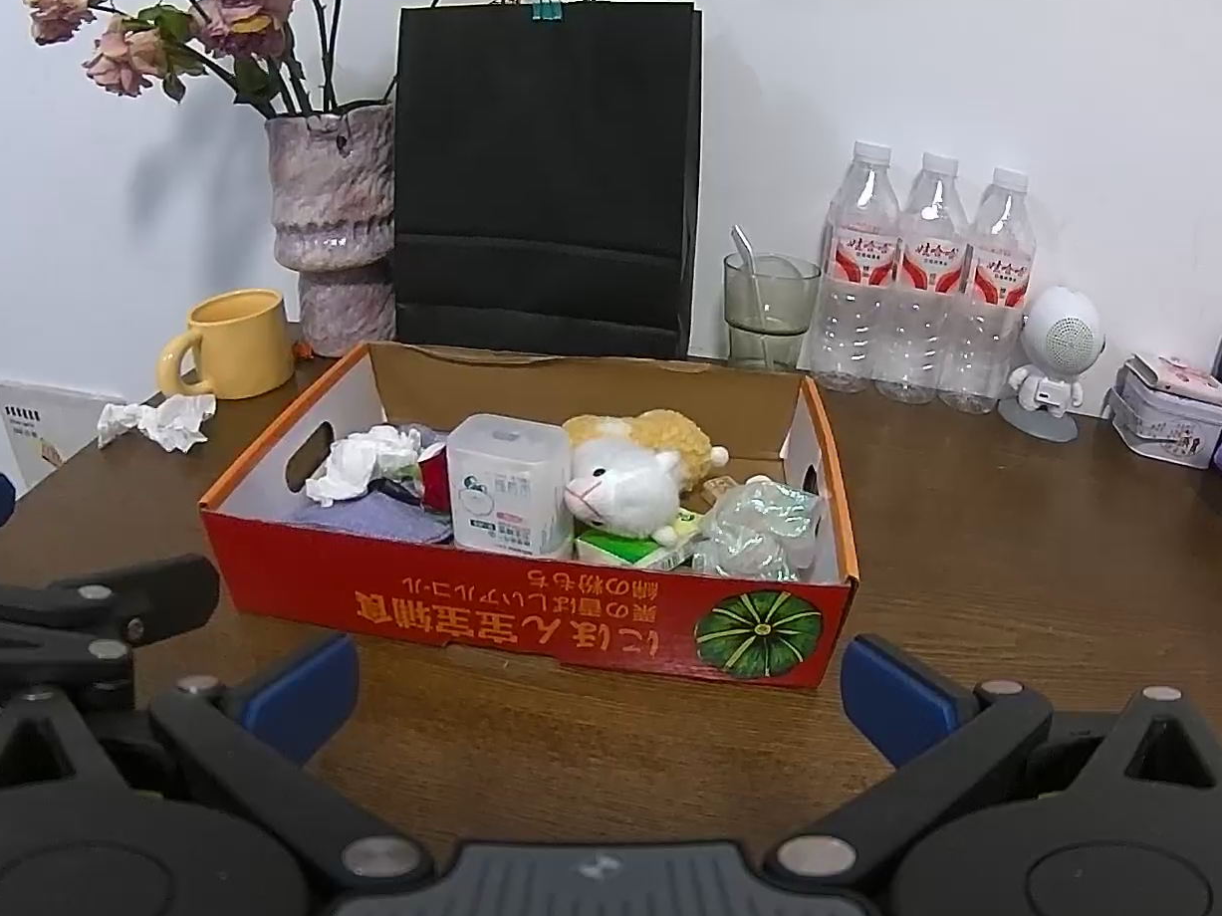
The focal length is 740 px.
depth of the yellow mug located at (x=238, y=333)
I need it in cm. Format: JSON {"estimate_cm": 58.8}
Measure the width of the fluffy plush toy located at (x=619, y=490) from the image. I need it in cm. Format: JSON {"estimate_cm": 5.9}
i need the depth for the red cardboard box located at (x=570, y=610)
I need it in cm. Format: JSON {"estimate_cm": 34.0}
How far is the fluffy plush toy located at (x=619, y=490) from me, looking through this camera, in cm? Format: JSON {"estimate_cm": 38.8}
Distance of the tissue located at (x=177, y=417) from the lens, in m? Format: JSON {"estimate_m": 0.551}
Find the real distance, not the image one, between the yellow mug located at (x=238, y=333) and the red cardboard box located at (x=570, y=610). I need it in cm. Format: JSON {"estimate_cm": 43.4}
